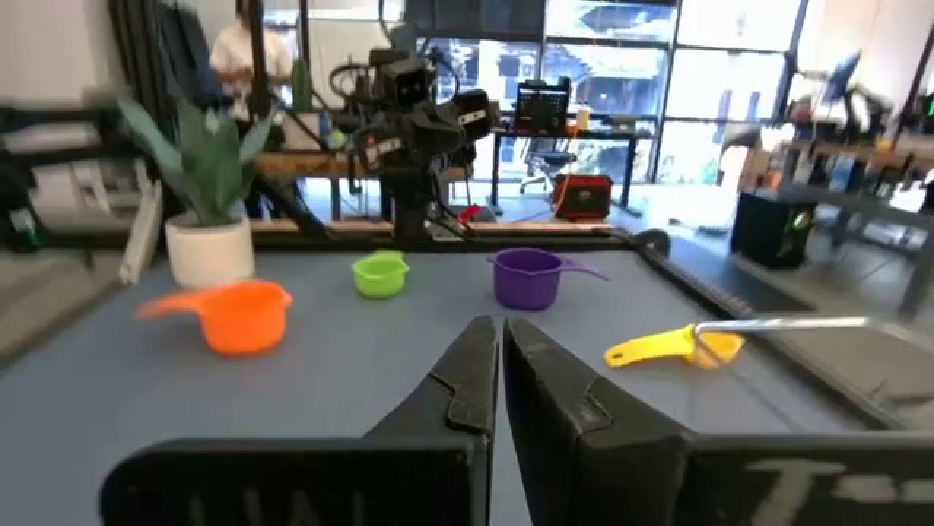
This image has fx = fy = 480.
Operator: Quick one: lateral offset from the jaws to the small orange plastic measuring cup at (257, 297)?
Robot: Looks like 0.217 m left.
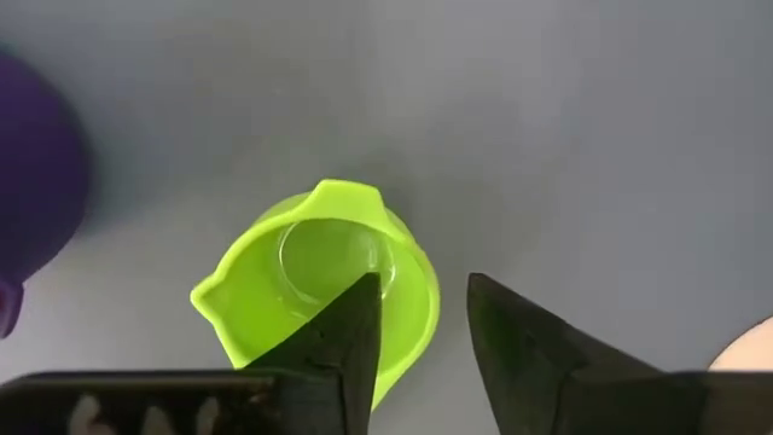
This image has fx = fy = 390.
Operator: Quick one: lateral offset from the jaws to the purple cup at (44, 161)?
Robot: Looks like 0.101 m left.
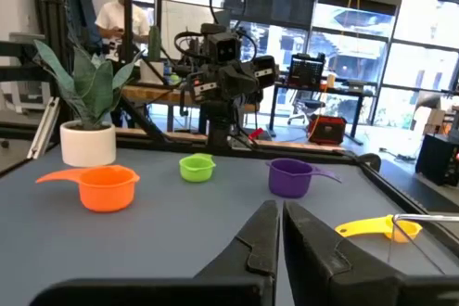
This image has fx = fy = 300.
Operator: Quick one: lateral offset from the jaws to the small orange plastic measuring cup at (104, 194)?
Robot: Looks like 0.222 m left.
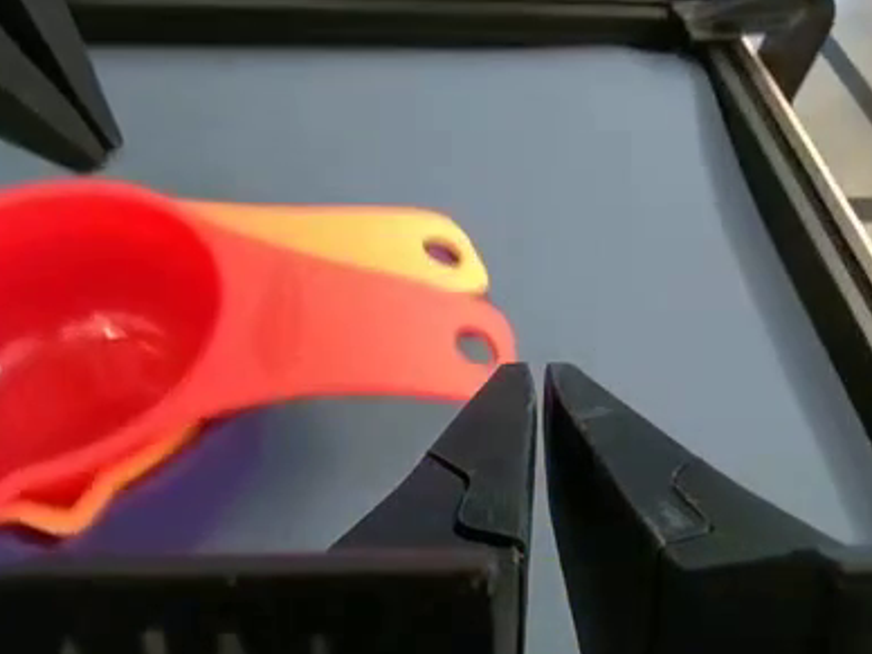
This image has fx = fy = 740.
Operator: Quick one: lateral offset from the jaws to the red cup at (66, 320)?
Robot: Looks like 0.113 m left.
